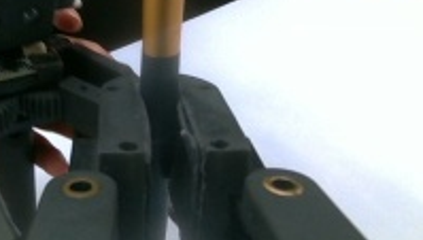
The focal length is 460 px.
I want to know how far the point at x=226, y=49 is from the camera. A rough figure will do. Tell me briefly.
The point at x=226, y=49 appears at a camera distance of 465 mm.
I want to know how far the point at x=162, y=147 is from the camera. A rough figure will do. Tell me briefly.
The point at x=162, y=147 appears at a camera distance of 105 mm.
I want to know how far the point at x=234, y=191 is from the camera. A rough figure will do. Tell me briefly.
The point at x=234, y=191 appears at a camera distance of 83 mm.
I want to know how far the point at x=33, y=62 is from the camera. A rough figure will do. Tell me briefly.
The point at x=33, y=62 appears at a camera distance of 194 mm.
